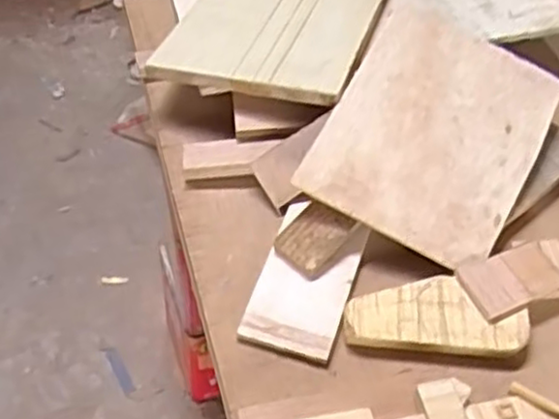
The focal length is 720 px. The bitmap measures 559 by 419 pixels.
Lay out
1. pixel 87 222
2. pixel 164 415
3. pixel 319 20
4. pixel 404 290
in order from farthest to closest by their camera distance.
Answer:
pixel 87 222 → pixel 164 415 → pixel 319 20 → pixel 404 290

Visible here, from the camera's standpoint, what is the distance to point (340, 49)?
0.811 metres

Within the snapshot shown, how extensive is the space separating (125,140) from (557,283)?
52.75 inches

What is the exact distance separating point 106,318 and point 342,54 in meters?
0.948

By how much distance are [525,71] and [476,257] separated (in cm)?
24.1

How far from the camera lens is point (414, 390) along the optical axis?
2.054 feet

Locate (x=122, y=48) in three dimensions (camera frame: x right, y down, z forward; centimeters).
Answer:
(-44.8, -45.8, 207.0)

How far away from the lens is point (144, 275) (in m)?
1.581

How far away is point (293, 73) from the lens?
80.0 cm

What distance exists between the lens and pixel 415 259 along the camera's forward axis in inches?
28.30

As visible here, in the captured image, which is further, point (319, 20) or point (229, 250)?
point (319, 20)

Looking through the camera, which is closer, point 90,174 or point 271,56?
point 271,56

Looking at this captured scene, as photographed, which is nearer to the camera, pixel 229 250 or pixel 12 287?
pixel 229 250

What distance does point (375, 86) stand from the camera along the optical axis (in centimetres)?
77.8

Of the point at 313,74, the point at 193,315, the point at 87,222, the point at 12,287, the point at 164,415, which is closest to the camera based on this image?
the point at 313,74

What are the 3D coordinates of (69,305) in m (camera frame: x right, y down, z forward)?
(-0.455, 0.208, 1.547)

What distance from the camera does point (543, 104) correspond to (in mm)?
795

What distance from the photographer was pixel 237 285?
2.300 ft

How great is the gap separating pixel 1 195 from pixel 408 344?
4.370ft

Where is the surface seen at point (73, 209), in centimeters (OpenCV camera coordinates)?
(-50.1, 0.0, 174.3)

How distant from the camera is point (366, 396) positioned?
62.4 centimetres

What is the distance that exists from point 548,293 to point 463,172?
5.83 inches

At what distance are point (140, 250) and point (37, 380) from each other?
0.376 meters
